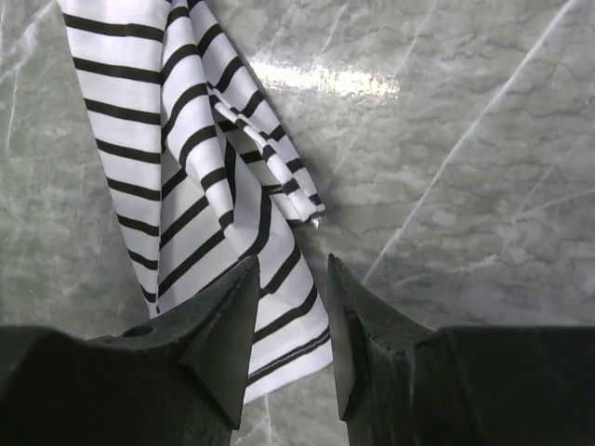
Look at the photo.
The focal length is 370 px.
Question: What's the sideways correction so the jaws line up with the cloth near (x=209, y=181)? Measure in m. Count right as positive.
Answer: -0.037

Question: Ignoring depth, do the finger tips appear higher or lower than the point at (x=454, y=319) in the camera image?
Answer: higher

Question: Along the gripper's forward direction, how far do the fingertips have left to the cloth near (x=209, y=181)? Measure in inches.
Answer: 1.3

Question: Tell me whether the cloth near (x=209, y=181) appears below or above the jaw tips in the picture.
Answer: above

